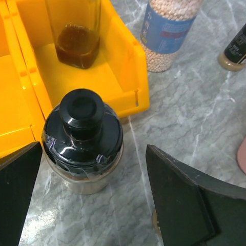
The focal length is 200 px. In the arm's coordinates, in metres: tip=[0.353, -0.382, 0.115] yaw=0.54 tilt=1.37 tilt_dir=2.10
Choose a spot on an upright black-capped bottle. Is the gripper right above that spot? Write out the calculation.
Upright black-capped bottle: at (83, 138)
Where the gripper would land: (93, 148)
Gap right in the image ≈ -0.006 m
Gap up in the image ≈ -0.008 m (measured parallel to the ground, though from here the point appears above the landing spot)
Image right, in the arm's axes = (cos(yaw), sin(yaw)) = (cos(0.54), sin(0.54)) = (0.858, 0.514)
Image up, in the arm's axes = (-sin(yaw), cos(yaw)) = (-0.514, 0.858)
Move = gap right * image right + gap up * image up = -0.006 * (0.858, 0.514) + (-0.008) * (-0.514, 0.858) = (-0.001, -0.010) m
Target = tip + move = (0.353, -0.382) + (-0.001, -0.010) = (0.352, -0.392) m
Distance to move = sqrt((-0.001)^2 + (-0.010)^2) = 0.010 m
Lined up (within 0.02 m)? 0.010 < 0.02, so yes
